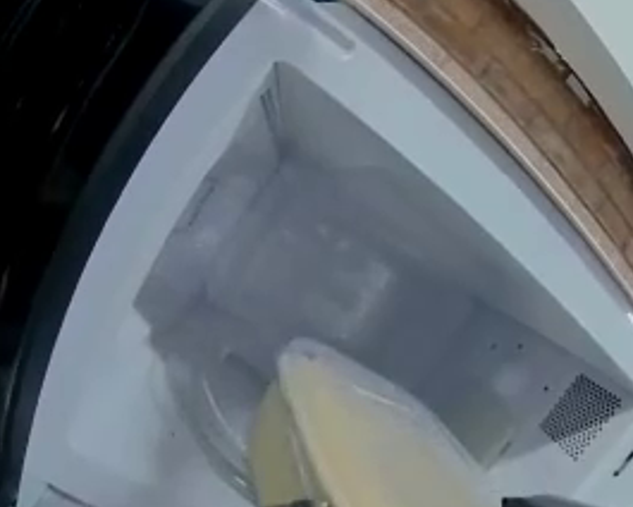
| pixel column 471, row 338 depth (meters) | 0.37 |
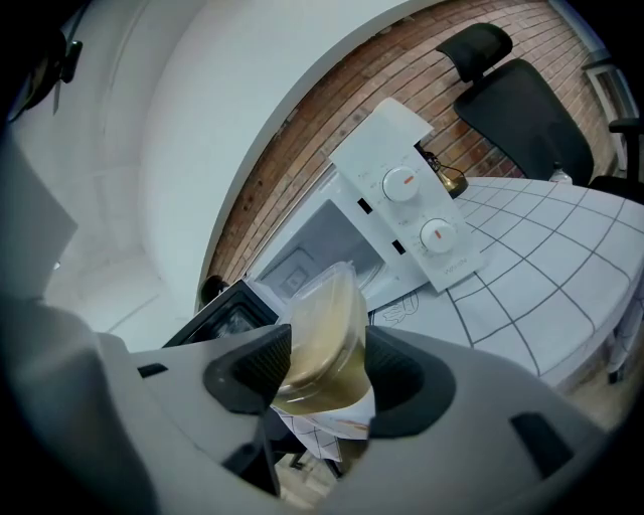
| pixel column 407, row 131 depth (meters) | 0.34 |
